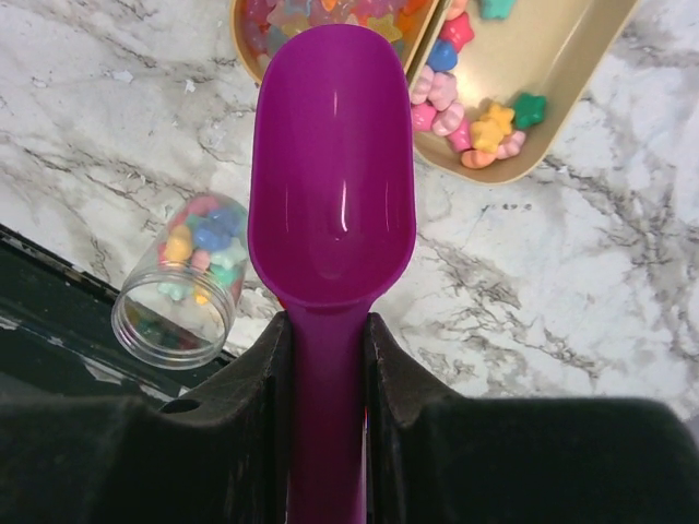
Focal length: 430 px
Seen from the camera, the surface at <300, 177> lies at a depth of 161 millimetres.
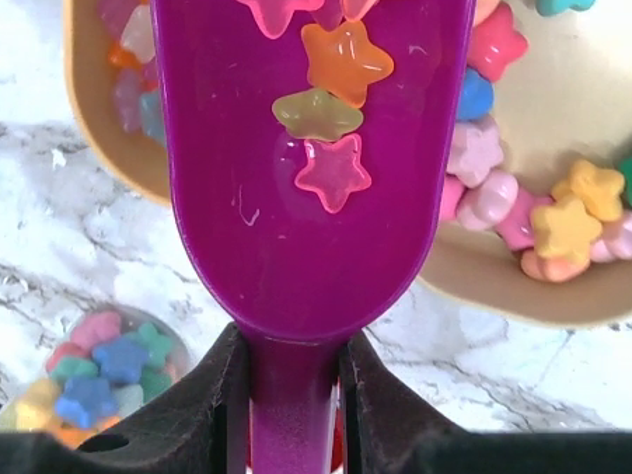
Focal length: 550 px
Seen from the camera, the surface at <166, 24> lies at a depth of 111 millimetres.
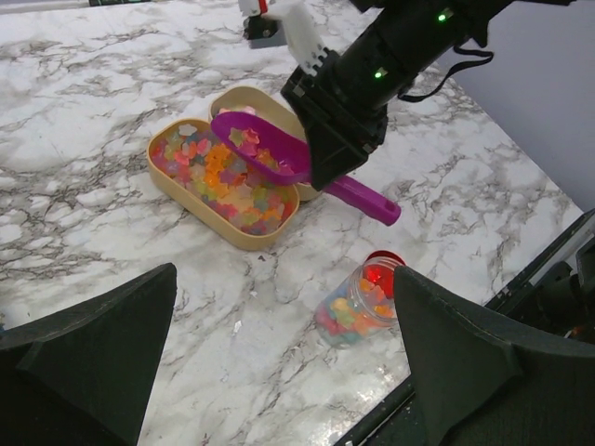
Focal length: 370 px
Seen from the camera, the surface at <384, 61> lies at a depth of 280 millimetres.
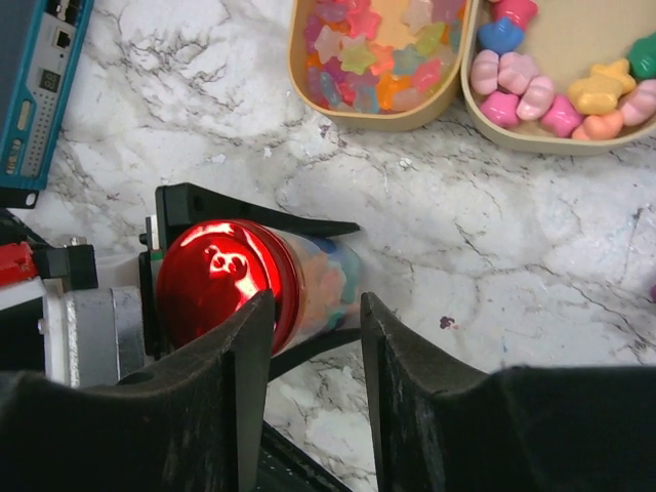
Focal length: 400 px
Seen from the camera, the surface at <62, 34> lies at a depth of 333 millimetres.
